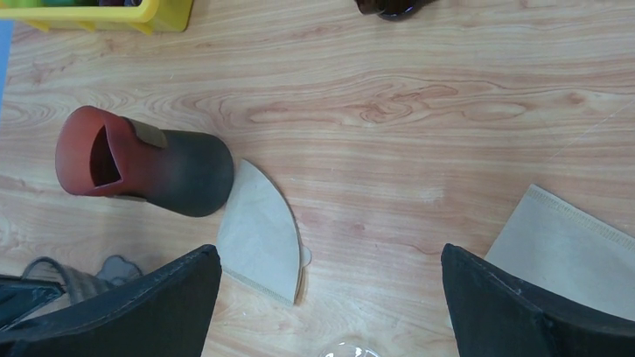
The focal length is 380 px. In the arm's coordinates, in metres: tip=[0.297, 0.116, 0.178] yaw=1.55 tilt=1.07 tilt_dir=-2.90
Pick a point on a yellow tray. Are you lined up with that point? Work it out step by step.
Yellow tray: pixel (150, 21)
Spot straight below the gripper: (418, 256)
Offset right in the picture ≈ -0.284 m
Offset up in the picture ≈ 0.266 m
Picture right, in the arm's axes = (cos(yaw), sin(yaw)) = (cos(1.55), sin(1.55)) = (0.021, 1.000)
Picture up, in the arm's axes = (-sin(yaw), cos(yaw)) = (-1.000, 0.021)
Move = offset right · picture right + offset up · picture up = -0.284 · (0.021, 1.000) + 0.266 · (-1.000, 0.021) = (-0.272, -0.278) m
Goal = tip + move = (0.297, 0.116) + (-0.272, -0.278) = (0.025, -0.162) m
Length of the move = √((-0.272)² + (-0.278)²) = 0.389 m
Lined up (within 0.02 m)? 0.389 ≥ 0.02, so no
